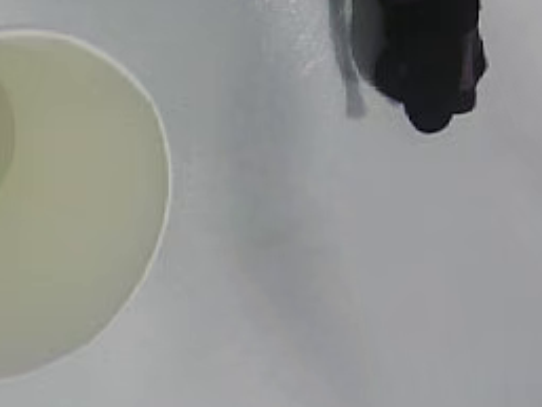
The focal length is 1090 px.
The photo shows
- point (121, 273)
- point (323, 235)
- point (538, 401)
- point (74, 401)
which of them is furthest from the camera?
point (538, 401)

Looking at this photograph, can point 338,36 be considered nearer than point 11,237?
No

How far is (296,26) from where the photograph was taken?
0.309 meters

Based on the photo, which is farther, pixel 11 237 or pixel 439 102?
pixel 439 102

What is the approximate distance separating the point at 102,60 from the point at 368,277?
165 millimetres

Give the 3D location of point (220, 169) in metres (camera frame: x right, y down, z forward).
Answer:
(-0.014, -0.010, 0.308)

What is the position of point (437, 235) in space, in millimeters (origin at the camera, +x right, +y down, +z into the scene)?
(54, 10, 357)

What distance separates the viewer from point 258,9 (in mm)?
302

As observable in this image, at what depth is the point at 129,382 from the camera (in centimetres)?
30.8

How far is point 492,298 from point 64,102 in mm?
189

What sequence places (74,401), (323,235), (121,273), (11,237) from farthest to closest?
(323,235)
(74,401)
(11,237)
(121,273)

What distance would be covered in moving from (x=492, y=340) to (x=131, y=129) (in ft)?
0.661

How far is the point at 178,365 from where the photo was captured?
316mm

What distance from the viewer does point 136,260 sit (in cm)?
21.7

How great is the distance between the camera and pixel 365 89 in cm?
32.8

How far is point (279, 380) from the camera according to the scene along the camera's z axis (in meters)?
0.337

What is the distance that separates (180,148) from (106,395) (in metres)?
0.070

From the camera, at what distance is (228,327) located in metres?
0.322

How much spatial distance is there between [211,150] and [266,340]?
0.205ft

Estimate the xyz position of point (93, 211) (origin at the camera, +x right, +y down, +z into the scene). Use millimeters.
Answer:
(-38, 2, 232)

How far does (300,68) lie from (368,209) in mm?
53

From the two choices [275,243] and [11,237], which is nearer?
[11,237]

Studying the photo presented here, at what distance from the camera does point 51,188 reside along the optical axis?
0.843 feet
